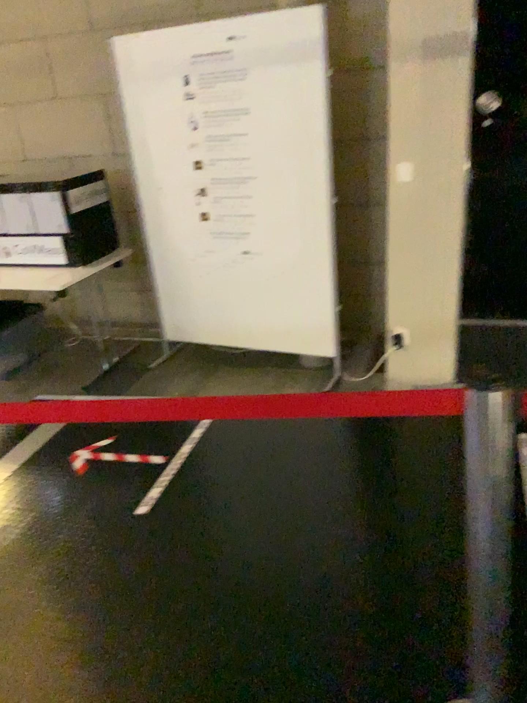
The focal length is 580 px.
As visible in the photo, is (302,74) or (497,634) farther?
(302,74)

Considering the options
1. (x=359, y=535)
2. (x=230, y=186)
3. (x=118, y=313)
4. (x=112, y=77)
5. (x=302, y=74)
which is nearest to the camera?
(x=359, y=535)

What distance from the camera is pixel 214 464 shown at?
8.59 ft

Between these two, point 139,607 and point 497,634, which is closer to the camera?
point 497,634

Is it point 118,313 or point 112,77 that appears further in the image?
point 118,313

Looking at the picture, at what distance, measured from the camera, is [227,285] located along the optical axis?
347 cm

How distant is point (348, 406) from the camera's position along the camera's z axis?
881 millimetres

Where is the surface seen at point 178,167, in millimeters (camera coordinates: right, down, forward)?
(-476, -1000, 3295)

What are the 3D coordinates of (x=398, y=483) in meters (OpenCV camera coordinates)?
(0.53, 0.55, 2.27)

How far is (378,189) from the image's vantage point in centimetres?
273

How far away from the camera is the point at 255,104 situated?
297 cm

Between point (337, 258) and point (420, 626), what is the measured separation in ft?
8.54

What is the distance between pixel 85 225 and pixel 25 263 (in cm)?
47

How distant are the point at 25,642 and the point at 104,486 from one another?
82cm

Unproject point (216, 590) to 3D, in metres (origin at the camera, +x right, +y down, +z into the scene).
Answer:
(-0.15, 0.82, 1.93)

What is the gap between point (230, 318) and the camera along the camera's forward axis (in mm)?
3572

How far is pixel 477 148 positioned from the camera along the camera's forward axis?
8.17 feet

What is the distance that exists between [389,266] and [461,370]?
0.65 meters

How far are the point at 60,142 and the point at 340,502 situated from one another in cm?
328

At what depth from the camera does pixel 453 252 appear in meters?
2.69

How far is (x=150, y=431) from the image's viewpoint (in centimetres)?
295

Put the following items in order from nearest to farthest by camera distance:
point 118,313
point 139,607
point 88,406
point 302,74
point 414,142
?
1. point 88,406
2. point 139,607
3. point 414,142
4. point 302,74
5. point 118,313

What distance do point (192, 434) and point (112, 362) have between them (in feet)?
4.52
